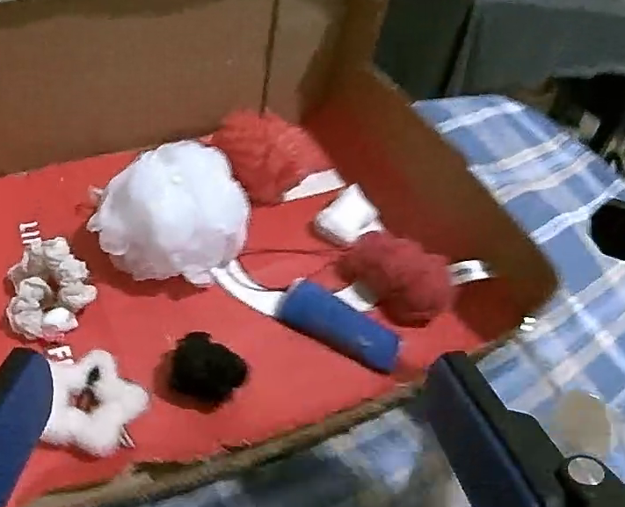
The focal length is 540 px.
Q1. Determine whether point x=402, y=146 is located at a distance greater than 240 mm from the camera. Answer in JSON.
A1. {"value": true}

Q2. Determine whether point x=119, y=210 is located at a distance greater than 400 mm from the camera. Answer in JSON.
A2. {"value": false}

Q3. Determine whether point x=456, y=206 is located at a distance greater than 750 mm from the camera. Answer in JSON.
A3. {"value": false}

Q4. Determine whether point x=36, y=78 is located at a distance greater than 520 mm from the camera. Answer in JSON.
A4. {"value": false}

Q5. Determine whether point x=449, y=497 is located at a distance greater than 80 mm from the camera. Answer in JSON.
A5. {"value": true}

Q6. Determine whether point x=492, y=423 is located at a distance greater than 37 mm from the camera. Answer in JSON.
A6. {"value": true}

